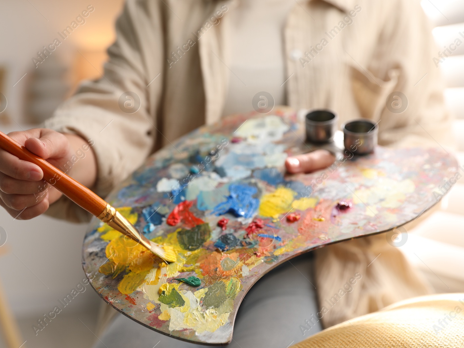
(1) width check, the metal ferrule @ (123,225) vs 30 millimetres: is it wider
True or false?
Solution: false
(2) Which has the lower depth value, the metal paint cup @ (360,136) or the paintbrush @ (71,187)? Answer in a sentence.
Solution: The paintbrush is closer to the camera.
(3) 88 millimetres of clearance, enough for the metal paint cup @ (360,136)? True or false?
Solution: true
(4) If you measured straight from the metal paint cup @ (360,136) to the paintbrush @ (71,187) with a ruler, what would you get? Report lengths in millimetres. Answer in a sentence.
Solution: They're about 308 millimetres apart.
